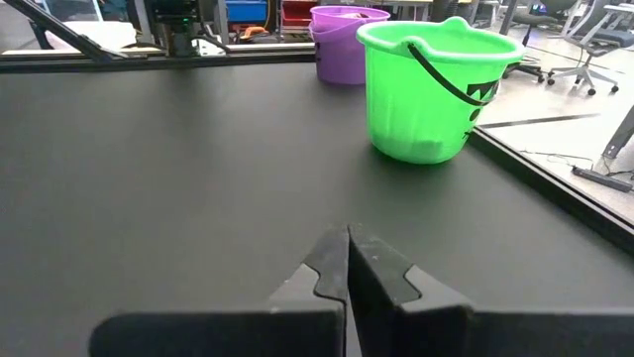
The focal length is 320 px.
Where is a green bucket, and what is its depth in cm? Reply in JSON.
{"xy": [434, 88], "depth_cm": 29.9}
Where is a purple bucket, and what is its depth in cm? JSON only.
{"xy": [343, 44], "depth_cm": 55.3}
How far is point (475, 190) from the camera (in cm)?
34.4
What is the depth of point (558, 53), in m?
3.89
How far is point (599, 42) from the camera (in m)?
3.30
